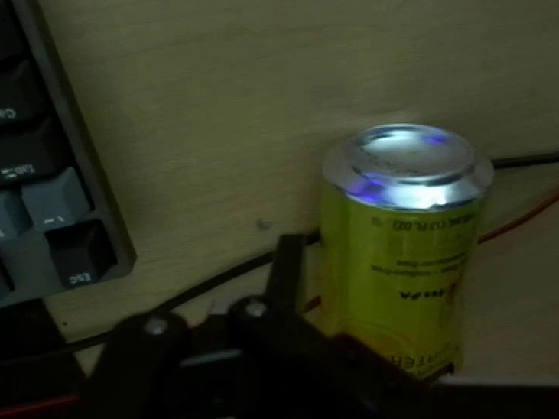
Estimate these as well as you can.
What distance is the single can at 397,262 from the camera at (inches)? Somewhere near 8.1 inches.
10 inches: is pixel 409,278 farther than that from the camera? True or false? False.
which one closer to camera, pixel 463,233 or pixel 334,355? pixel 334,355
